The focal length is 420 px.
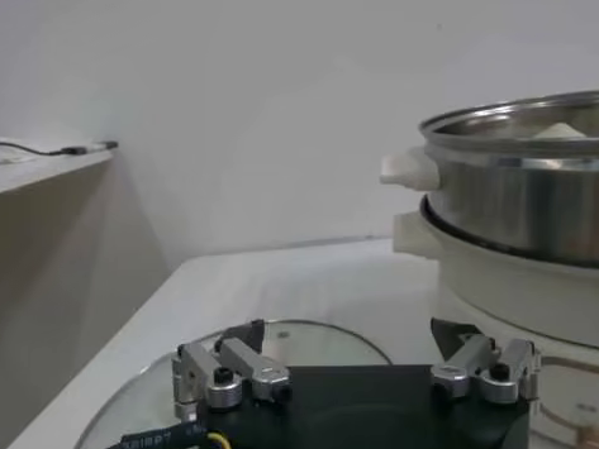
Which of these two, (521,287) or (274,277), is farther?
(274,277)

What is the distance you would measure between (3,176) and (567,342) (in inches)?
25.28

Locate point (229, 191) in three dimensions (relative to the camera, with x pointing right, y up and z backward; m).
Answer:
(-0.120, 0.057, -0.741)

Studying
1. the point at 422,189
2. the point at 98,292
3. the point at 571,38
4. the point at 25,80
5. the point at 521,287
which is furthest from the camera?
the point at 98,292

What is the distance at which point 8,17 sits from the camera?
0.695 m

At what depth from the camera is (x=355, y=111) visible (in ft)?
2.200

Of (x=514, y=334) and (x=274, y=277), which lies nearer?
(x=514, y=334)

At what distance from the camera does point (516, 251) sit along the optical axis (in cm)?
25.6

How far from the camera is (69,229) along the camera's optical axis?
2.635ft

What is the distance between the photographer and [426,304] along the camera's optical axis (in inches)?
19.52

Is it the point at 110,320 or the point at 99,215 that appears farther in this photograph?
the point at 110,320

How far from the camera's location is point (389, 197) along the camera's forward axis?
27.83 inches

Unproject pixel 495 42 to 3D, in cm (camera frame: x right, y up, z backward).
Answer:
(29.2, 27.0, -60.6)

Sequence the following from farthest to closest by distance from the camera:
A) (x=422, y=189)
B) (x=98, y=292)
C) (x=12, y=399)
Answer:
(x=12, y=399)
(x=98, y=292)
(x=422, y=189)

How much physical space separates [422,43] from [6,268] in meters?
0.871

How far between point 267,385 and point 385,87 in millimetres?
588

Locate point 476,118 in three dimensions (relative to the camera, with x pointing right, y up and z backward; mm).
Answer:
(189, 113, -434)

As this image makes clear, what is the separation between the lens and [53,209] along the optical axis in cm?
79.4

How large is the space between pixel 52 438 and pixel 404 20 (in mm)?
667

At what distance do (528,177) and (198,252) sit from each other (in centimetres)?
64.0

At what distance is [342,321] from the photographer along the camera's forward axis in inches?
19.32

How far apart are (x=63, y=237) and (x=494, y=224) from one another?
0.788 m

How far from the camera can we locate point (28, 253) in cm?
83.0
